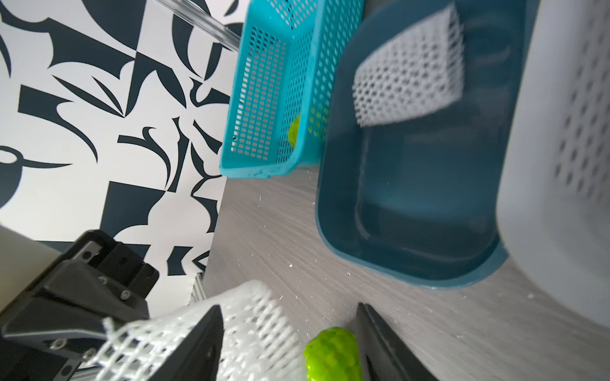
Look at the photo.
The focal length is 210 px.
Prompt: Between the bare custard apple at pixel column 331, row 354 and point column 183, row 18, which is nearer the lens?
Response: The bare custard apple at pixel column 331, row 354 is closer.

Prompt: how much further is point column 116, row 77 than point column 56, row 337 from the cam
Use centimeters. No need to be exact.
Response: 41 cm behind.

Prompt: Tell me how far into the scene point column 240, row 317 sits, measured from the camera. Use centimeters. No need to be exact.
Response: Depth: 13 cm.

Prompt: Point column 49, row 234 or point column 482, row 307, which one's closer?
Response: Point column 482, row 307 is nearer.

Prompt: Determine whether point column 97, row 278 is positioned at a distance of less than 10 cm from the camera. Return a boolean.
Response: false

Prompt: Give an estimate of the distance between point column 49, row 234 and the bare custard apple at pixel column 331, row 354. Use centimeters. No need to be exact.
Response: Roughly 72 cm.

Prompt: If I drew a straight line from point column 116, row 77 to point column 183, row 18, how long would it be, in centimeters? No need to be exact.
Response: About 23 cm apart.

